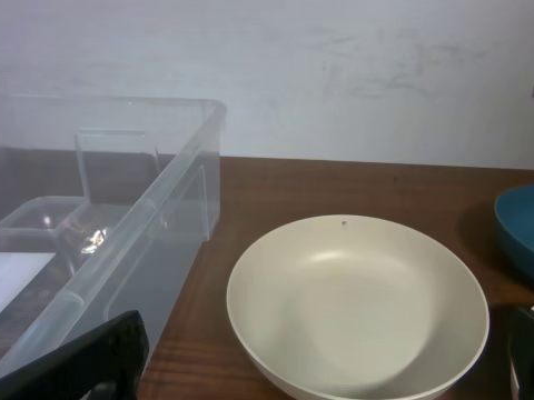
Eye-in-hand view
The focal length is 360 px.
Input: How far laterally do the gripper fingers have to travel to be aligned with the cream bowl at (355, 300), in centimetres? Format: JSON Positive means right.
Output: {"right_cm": 3.3}
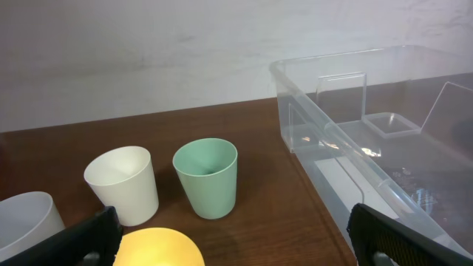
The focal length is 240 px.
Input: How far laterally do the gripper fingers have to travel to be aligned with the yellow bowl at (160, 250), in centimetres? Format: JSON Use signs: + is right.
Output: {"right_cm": -8.1}
